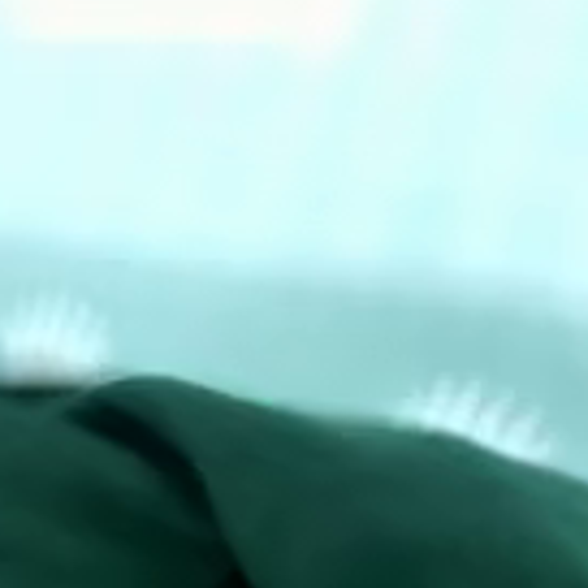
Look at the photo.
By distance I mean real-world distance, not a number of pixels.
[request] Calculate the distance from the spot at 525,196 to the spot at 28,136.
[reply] 394 mm
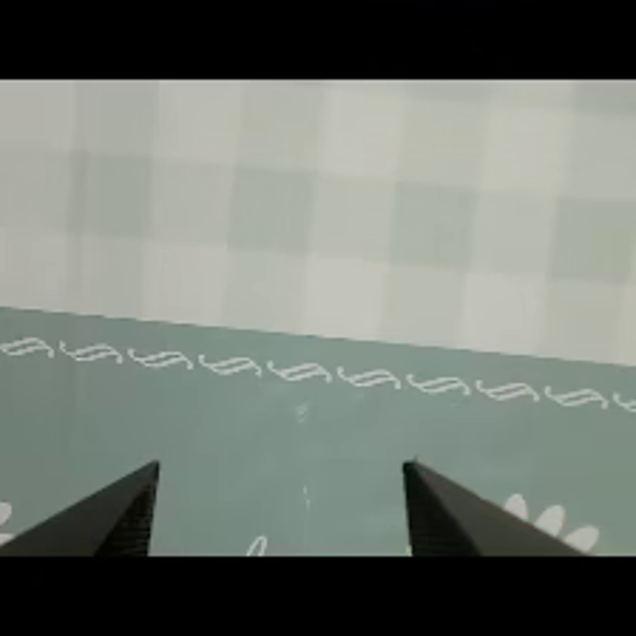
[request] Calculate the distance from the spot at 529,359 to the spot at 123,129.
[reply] 231 mm
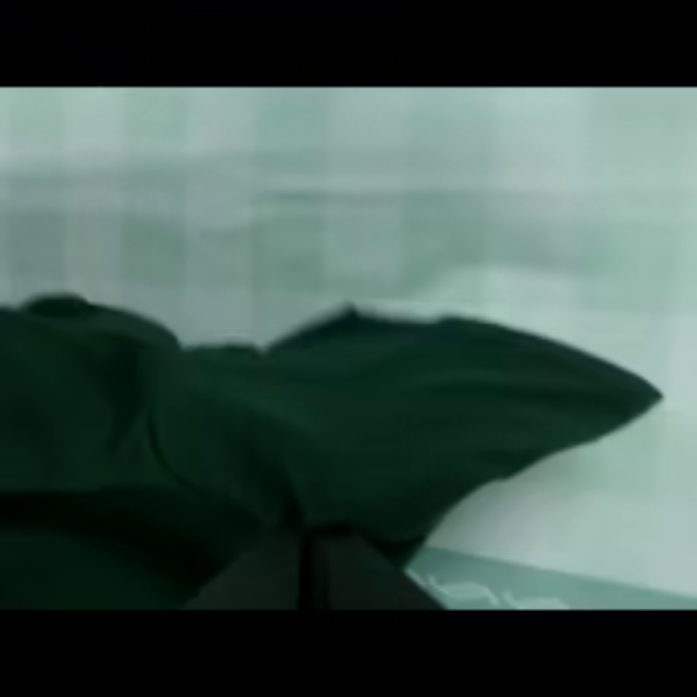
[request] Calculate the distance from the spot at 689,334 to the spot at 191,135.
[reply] 266 mm
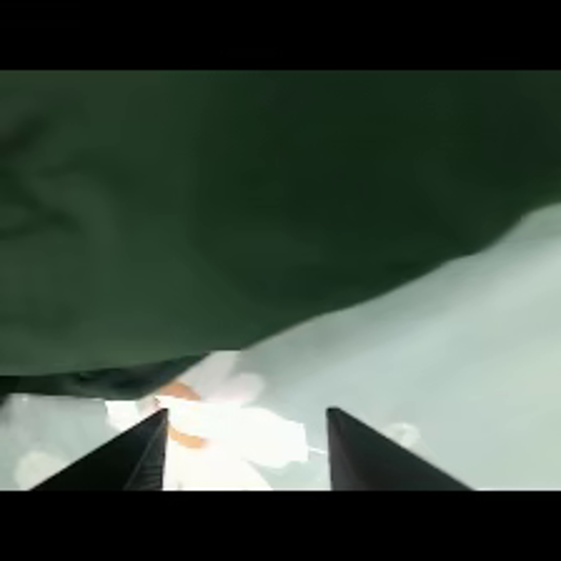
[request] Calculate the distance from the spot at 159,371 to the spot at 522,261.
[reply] 182 mm
